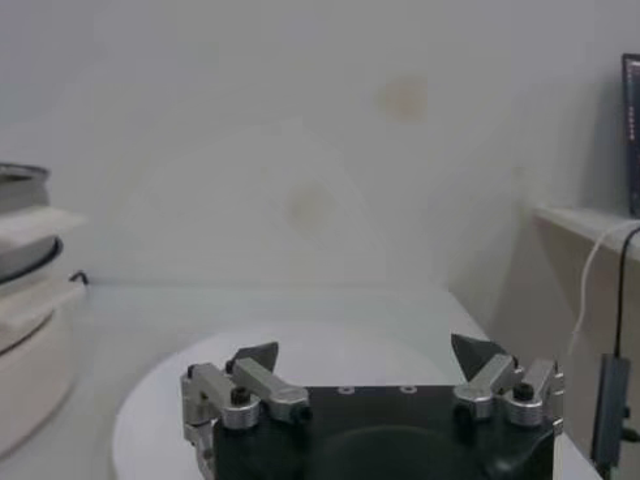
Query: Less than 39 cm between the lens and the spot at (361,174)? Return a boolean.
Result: false
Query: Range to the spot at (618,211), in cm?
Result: 71.9
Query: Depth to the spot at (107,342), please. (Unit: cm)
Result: 55.9
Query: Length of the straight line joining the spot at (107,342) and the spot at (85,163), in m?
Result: 0.302
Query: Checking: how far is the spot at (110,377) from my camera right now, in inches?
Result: 19.1
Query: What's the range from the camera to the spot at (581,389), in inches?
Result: 31.8
